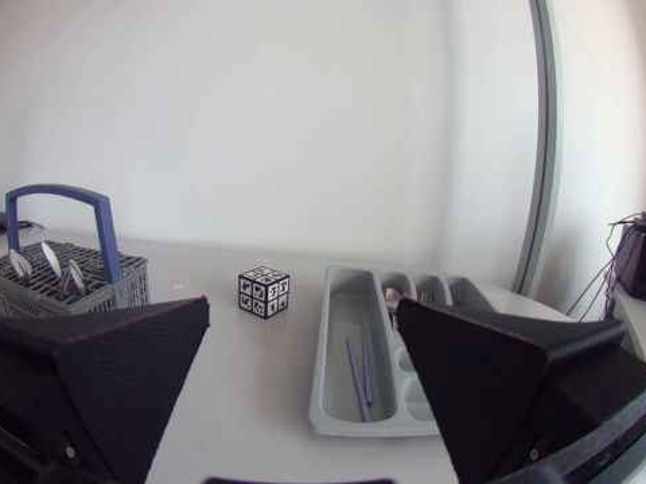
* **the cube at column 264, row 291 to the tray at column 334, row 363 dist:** 15.7 centimetres.
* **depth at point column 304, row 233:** 81.9 centimetres.
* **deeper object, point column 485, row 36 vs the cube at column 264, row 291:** Point column 485, row 36.
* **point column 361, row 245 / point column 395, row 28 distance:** 61.9 centimetres.
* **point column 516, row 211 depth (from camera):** 82.9 centimetres.
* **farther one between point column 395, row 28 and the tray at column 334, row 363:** Point column 395, row 28.
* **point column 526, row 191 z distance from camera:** 81.3 centimetres.
